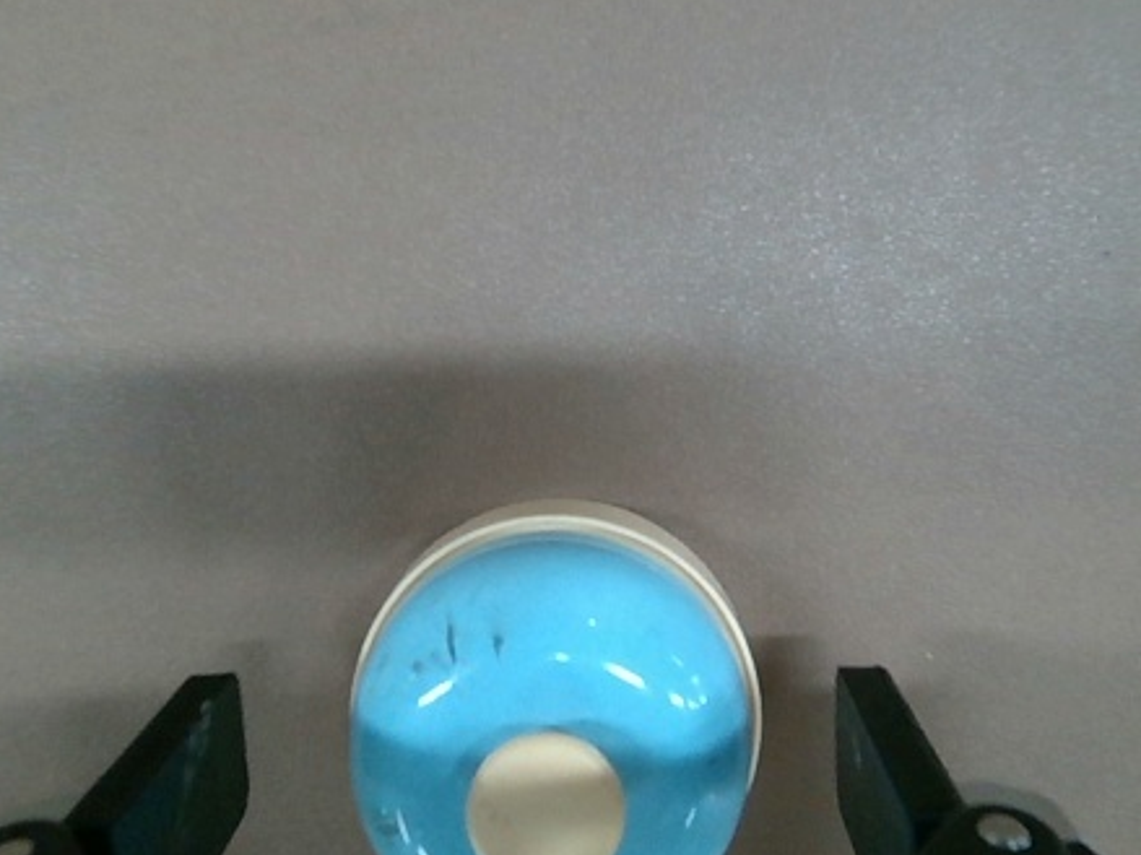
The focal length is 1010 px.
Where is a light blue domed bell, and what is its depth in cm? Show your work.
Position in the image: (557, 702)
Opposite edges: (352, 722), (760, 722)
Size in the image = 760 − 352 = 408 px
Real size ≈ 5.7 cm
Depth = focal length × real size ÷ size in the image = 1010 × 5.7 ÷ 408 = 14.1 cm
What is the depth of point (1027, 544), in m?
0.164
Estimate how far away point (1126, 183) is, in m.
0.164
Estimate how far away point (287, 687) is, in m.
0.167
